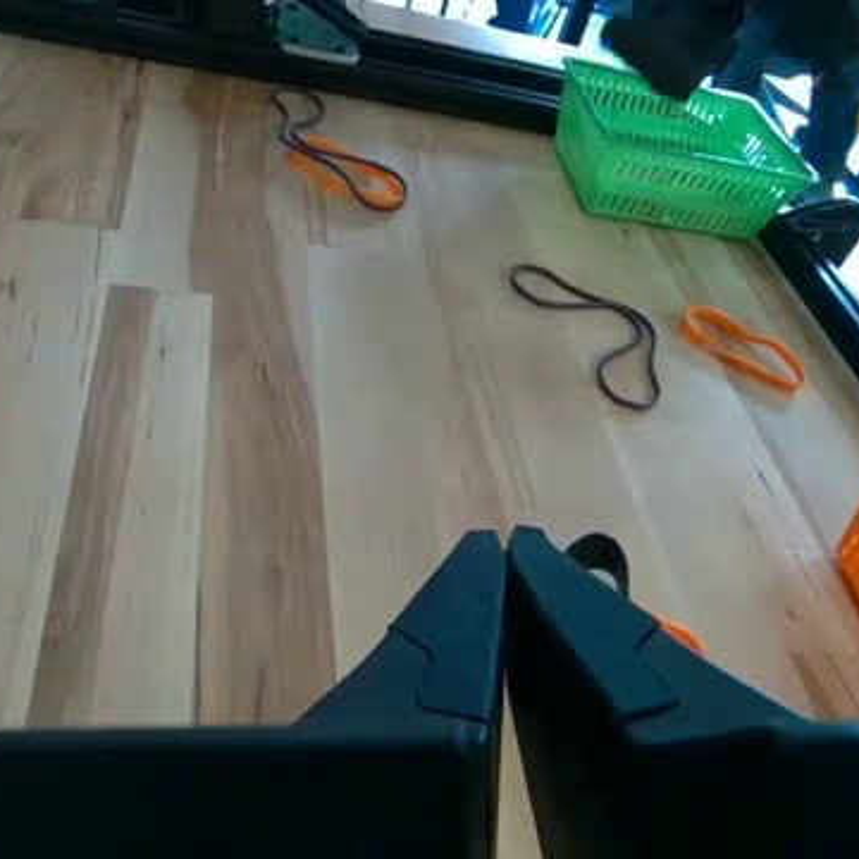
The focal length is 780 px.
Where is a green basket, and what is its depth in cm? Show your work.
Position in the image: (690, 165)
Edge pixels: (556, 131), (805, 186)
Apparent span = √((805 - 556)² + (186 - 131)²) = 255 px
Actual span ≈ 16.3 cm
Depth = focal length · actual span / apparent span = 780 · 16.3 / 255 = 49.9 cm
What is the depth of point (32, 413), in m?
0.28
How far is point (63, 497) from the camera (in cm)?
26.2
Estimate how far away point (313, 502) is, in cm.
28.9
